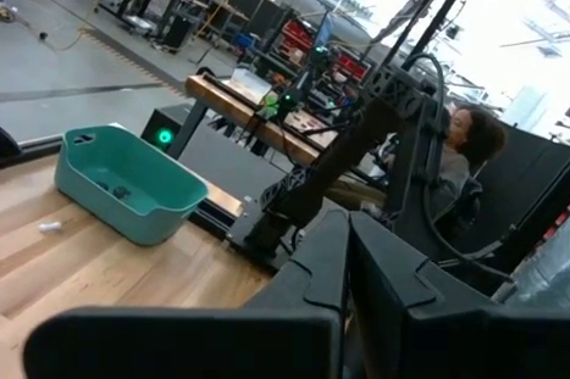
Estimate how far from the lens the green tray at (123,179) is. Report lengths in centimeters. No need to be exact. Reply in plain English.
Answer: In this image, the depth of the green tray at (123,179) is roughly 67 centimeters.
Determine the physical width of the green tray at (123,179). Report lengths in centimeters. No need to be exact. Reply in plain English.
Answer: The estimated width of the green tray at (123,179) is 21 centimeters.
